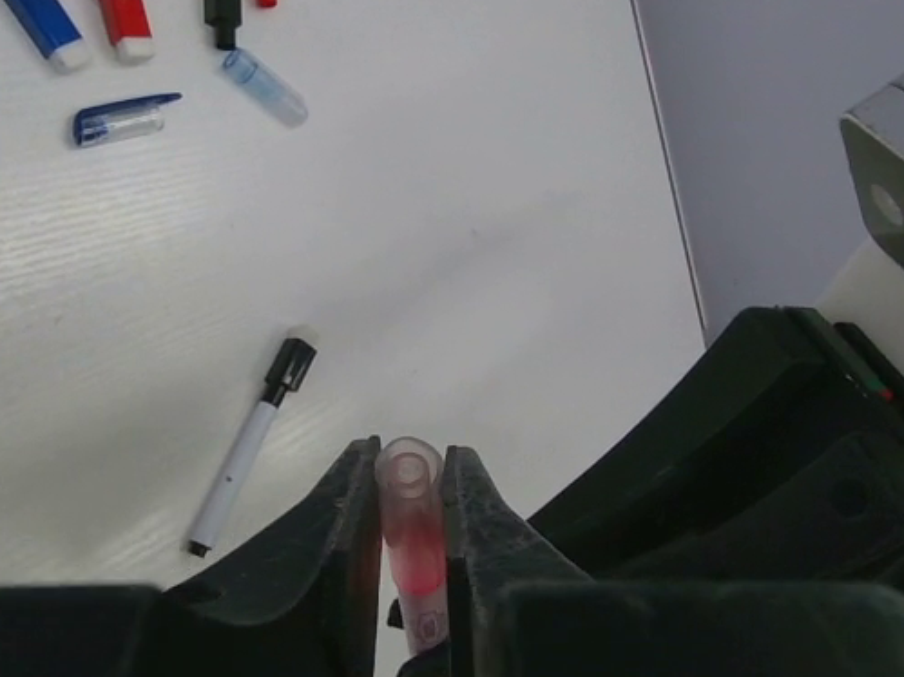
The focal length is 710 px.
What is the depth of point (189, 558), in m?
0.29
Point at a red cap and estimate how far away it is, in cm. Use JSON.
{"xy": [120, 0], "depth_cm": 26.7}
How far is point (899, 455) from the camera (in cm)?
13.5
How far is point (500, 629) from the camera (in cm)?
3.6
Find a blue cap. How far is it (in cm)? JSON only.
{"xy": [31, 0], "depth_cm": 24.7}
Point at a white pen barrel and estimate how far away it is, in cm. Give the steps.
Location: (245, 449)
Edge pixels: (199, 545), (270, 404)
Size in pixels = sqrt((270 - 199)^2 + (545 - 404)^2) = 158 px
Physical size: about 6.6 cm
Distance = focal length * physical size / size in pixels = 710 * 6.6 / 158 = 29.7 cm
